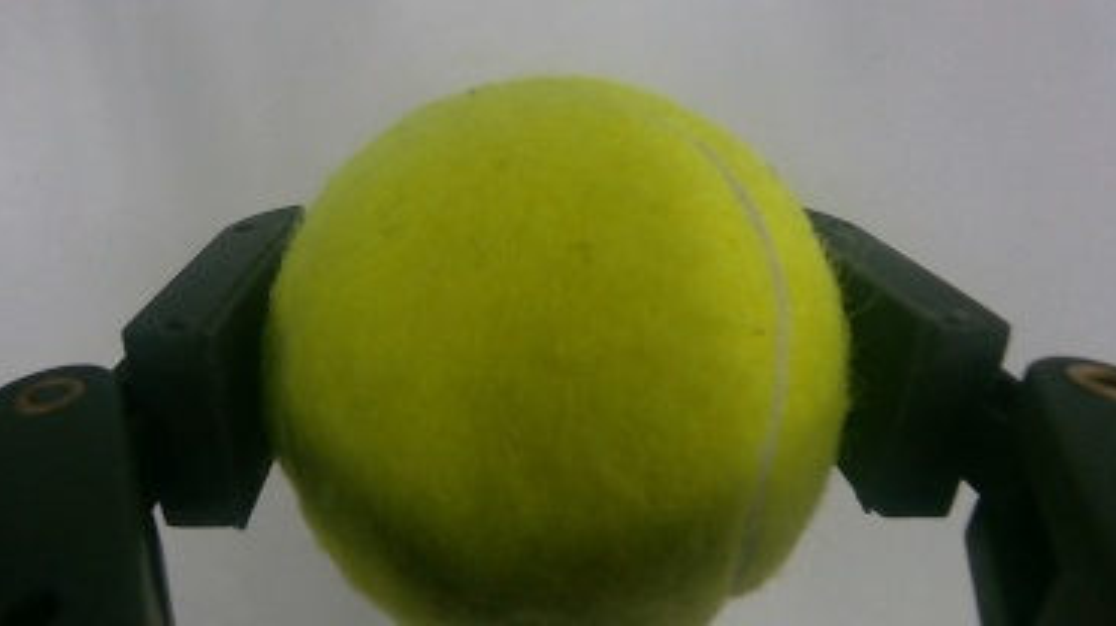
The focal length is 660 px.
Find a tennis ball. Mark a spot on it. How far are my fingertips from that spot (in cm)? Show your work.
Where the fingertips would meet: at (537, 301), depth: about 11.2 cm
Tennis ball: at (554, 343), depth: about 6.2 cm
Ahead = object depth - fingertip depth = 6.2 - 11.2 = -5.0 cm
Right of the fingertips: about -0.2 cm
Down from the fingertips: about 0.1 cm
Total distance = sqrt(ahead^2 + right^2 + down^2) = sqrt((-5.0)^2 + (-0.2)^2 + 0.1^2) = 5.0 cm
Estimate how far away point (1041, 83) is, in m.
0.18
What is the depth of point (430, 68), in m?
0.19
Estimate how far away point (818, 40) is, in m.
0.18
